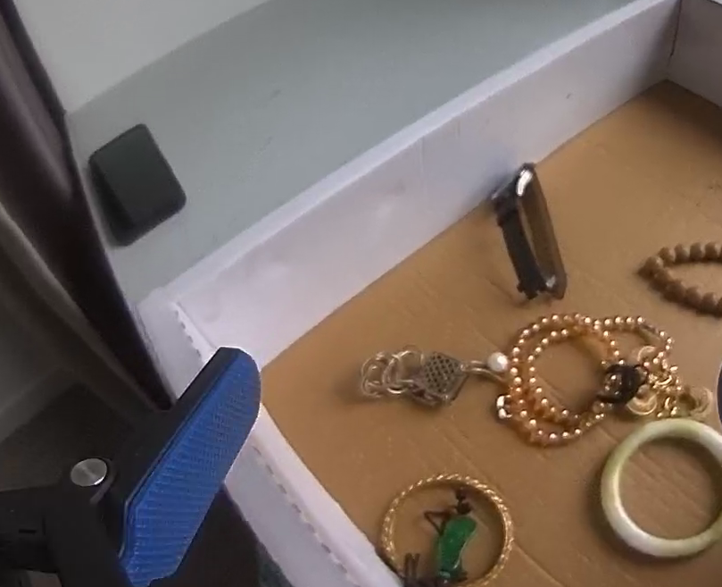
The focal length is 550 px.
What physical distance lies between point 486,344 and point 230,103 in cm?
38.2

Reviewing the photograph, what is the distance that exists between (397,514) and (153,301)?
16.5 cm

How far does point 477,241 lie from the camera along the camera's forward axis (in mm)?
368

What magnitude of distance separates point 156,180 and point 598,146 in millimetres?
393

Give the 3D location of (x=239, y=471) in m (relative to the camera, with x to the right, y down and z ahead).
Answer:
(-0.050, 0.071, 0.209)

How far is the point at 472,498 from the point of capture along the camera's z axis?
27.3 cm

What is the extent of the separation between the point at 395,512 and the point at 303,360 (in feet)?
0.369

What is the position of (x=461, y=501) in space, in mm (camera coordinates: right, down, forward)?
(48, 111, 273)

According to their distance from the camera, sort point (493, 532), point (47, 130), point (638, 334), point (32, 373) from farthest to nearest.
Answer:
point (32, 373)
point (47, 130)
point (638, 334)
point (493, 532)

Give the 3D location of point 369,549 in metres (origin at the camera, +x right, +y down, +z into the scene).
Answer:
(-0.002, 0.132, 0.263)

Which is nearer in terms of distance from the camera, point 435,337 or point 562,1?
point 435,337

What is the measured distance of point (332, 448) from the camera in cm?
31.0

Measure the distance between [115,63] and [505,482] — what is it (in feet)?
2.168

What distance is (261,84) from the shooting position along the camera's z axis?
553 millimetres

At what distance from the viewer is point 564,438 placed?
27.5 centimetres

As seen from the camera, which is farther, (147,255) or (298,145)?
(298,145)

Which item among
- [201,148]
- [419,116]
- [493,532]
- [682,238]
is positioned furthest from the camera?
[201,148]

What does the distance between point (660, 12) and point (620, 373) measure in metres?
0.303

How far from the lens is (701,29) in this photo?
0.357 metres

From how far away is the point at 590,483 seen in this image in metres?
0.262

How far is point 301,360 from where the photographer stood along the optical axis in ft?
1.137

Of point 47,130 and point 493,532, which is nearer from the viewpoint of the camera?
point 493,532

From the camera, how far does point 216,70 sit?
1.943 feet
